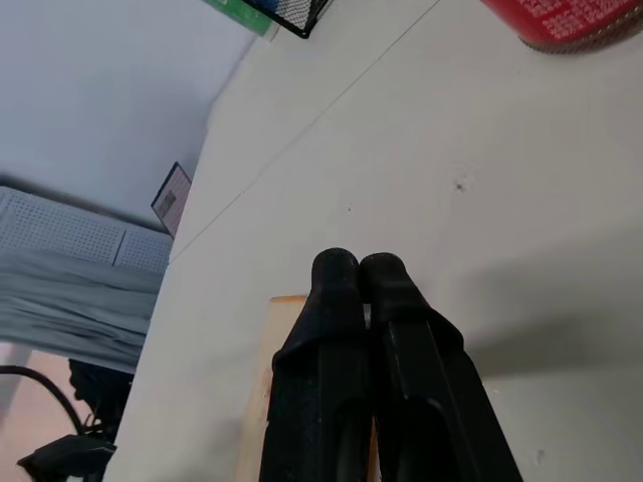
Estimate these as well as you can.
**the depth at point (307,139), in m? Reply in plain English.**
The z-distance from the camera to point (307,139) is 0.333 m.

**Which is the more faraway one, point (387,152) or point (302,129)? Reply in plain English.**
Checking point (387,152) against point (302,129), the farther from the camera turns out to be point (302,129).

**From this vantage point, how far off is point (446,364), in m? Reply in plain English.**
The estimated depth of point (446,364) from the camera is 0.065 m.

